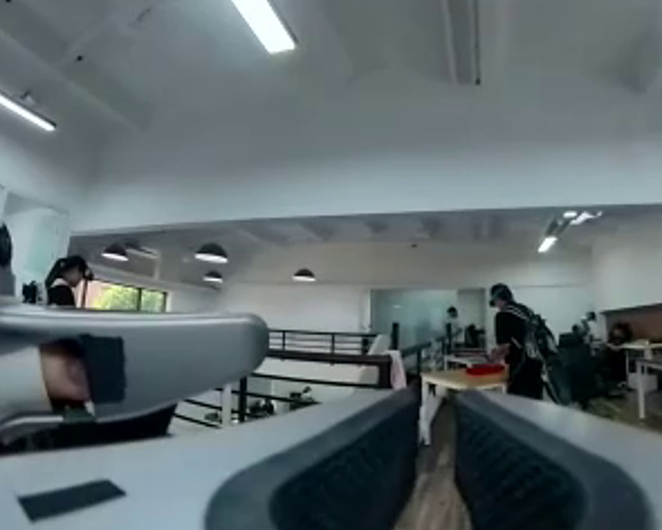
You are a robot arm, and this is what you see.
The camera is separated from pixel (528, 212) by 2.5 m.
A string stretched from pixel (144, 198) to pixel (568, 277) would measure 6.6 m.
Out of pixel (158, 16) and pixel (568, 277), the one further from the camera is pixel (568, 277).
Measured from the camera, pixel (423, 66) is 2.9 m away.
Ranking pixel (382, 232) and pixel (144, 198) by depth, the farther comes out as pixel (382, 232).
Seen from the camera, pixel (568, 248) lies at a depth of 5.0 m.
